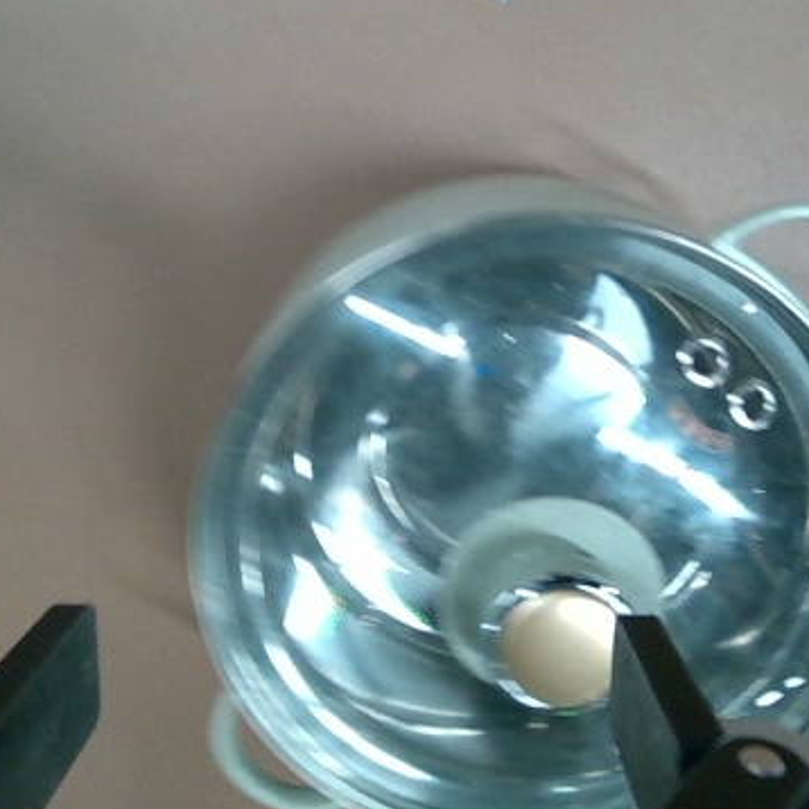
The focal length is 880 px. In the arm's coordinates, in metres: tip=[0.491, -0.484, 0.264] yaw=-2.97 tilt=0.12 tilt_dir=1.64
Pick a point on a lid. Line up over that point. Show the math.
Lid: at (572, 410)
Where the gripper would land: (396, 346)
Gap right in the image ≈ 0.079 m
Gap up in the image ≈ -0.023 m
Image right, in the arm's axes = (cos(yaw), sin(yaw)) = (cos(-2.97), sin(-2.97)) = (-0.985, -0.171)
Image up, in the arm's axes = (-sin(yaw), cos(yaw)) = (0.171, -0.985)
Move = gap right * image right + gap up * image up = 0.079 * (-0.985, -0.171) + (-0.023) * (0.171, -0.985) = (-0.082, 0.009) m
New position = tip + move = (0.491, -0.484) + (-0.082, 0.009) = (0.409, -0.475) m
Length of the move = sqrt((-0.082)^2 + 0.009^2) = 0.082 m
Lined up before moving (within 0.02 m)? 0.082 >= 0.02, so no
